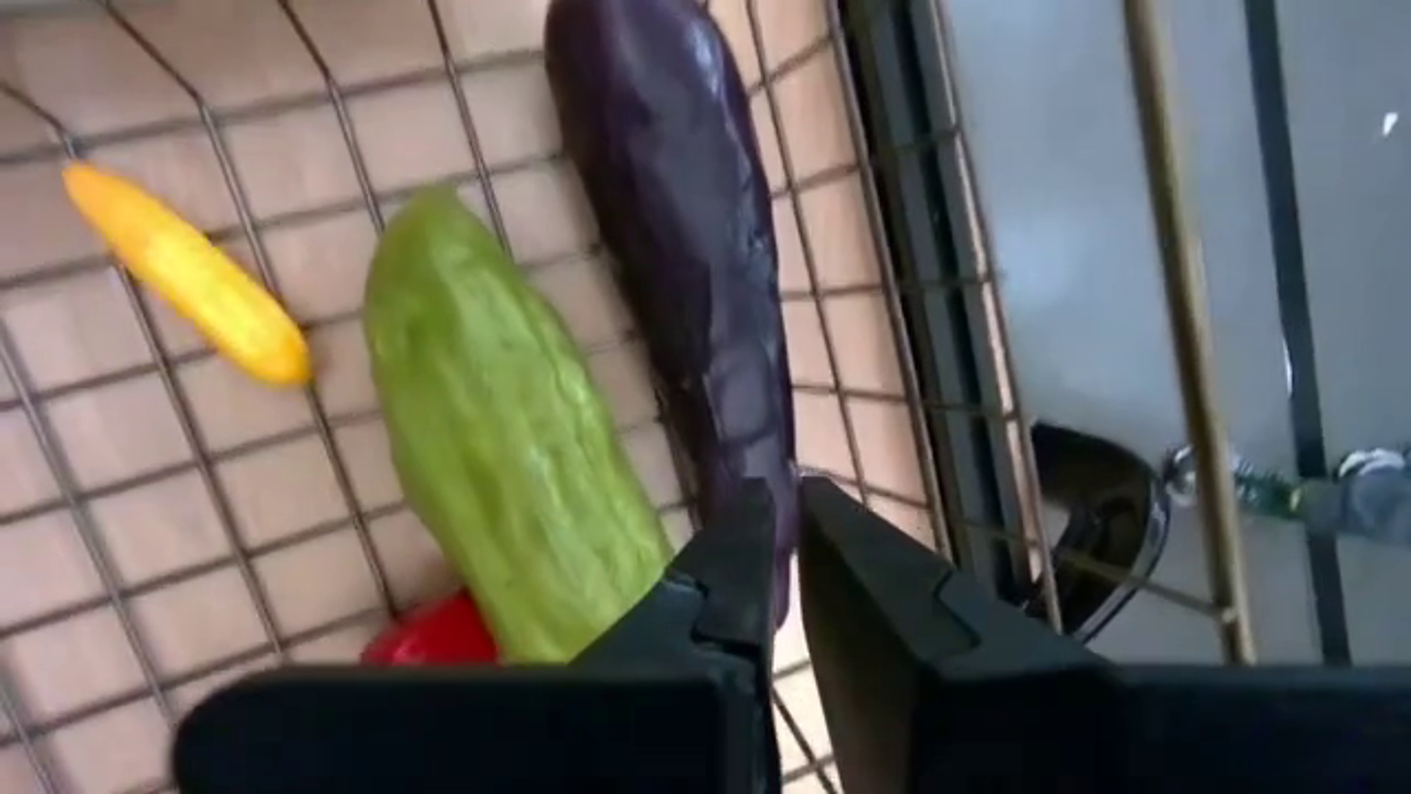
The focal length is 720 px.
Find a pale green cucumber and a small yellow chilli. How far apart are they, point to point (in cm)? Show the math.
Pale green cucumber: pixel (497, 420), depth ≈ 15.0 cm
Small yellow chilli: pixel (190, 279), depth ≈ 15.8 cm
Difference in the image plane ≈ 7.7 cm
Depth difference = 15.8 - 15.0 = 0.8 cm
Distance = √(difference in the image plane² + depth difference²) = √(7.7² + 0.8²) = 7.7 cm
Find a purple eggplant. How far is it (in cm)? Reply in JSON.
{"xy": [671, 221], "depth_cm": 16.2}
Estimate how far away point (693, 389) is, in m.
0.173
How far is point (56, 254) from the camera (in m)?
0.164
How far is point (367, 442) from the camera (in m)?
0.185
